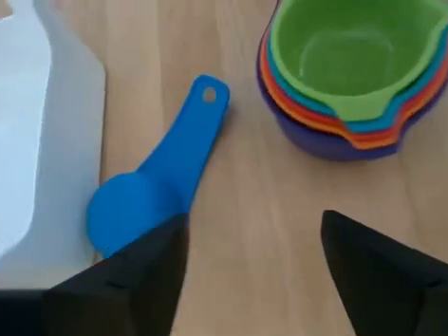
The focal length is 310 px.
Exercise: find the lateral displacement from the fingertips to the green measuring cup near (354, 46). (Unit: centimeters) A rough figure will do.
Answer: 5 cm right to line up with the green measuring cup near (354, 46).
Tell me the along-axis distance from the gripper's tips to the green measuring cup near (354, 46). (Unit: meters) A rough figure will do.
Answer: 0.07 m from the fingertips.
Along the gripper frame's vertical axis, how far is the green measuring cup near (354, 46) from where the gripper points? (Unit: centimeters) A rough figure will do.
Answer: The gripper's vertical error to the green measuring cup near (354, 46), expressed in its own frame, is 6 cm up.
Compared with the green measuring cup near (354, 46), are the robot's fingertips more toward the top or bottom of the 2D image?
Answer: The robot's fingertips are nearer the bottom of the 2D image than the green measuring cup near (354, 46).
